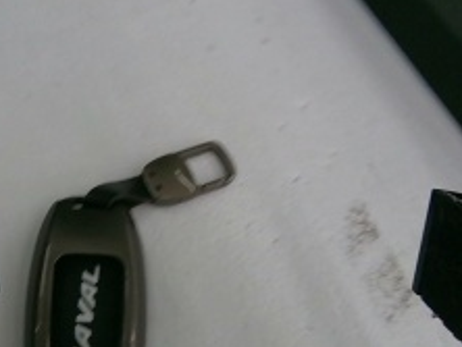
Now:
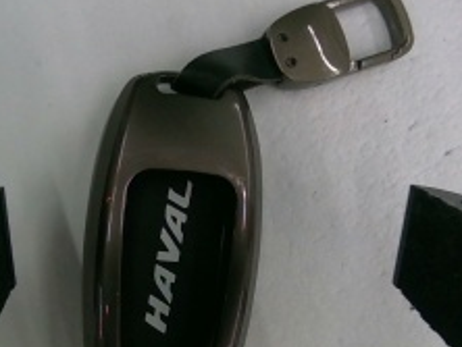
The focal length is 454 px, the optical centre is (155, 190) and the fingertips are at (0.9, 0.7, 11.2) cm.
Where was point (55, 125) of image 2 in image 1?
[2, 239]
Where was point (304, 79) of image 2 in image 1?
[169, 198]
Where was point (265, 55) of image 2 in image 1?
[141, 184]
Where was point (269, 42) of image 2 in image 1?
[144, 177]
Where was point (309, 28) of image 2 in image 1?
[169, 167]
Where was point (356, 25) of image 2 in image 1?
[201, 166]
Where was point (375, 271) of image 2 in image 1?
[238, 326]
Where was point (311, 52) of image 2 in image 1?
[171, 181]
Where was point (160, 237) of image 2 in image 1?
[78, 305]
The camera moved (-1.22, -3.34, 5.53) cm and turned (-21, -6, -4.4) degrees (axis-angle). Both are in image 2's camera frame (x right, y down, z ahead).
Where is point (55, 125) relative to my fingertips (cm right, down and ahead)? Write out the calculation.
Match in image 1: (2, 239)
Lens distortion: small
Without the rotation = (2, 239) rotated by (21, 6, 4.4) degrees = (53, 60)
Shift in y = 60 − 125 = -65 px
Pixels from centre = 60 − 190 = -130 px
Depth = (focal length × move down − pixels from centre × move ahead) ÷ shift = (454 × (-3.34) − (-130) × 5.53) ÷ (-65) = (-1516.36 − (-718.9)) ÷ (-65) = -797.46 ÷ (-65) = 12.3 cm
Right of the camera = (x − centre x) × depth ÷ focal length = (55 − 155) × 12.3 ÷ 454 = -2.7 cm
Down from the camera = (y − centre y) × depth ÷ focal length = (125 − 190) × 12.3 ÷ 454 = -1.8 cm
From the fingertips = (right, down, depth) − fingertips = (-2.7, -1.8, 12.3) − (0.9, 0.7, 11.2) = (-3.6, -2.5, 1.1) cm
Between the fingers? no
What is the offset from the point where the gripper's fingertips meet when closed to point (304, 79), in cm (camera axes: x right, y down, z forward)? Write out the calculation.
Match in image 1: (169, 198)
Lens distortion: small
Without the rotation = (169, 198) rotated by (21, 6, 4.4) degrees = (226, 27)
Shift in x = 226 − 304 = -78 px
Pixels from centre = 226 − 155 = 71 px
Depth = (focal length × move right − pixels from centre × move ahead) ÷ shift = (454 × (-1.22) − 71 × 5.53) ÷ (-78) = (-553.88 − 392.63) ÷ (-78) = -946.51 ÷ (-78) = 12.1 cm
Right of the camera = (x − centre x) × depth ÷ focal length = (304 − 155) × 12.1 ÷ 454 = 4.0 cm
Down from the camera = (y − centre y) × depth ÷ focal length = (79 − 190) × 12.1 ÷ 454 = -3.0 cm
From the fingertips = (right, down, depth) − fingertips = (4.0, -3.0, 12.1) − (0.9, 0.7, 11.2) = (3.1, -3.7, 0.9) cm
Between the fingers? no
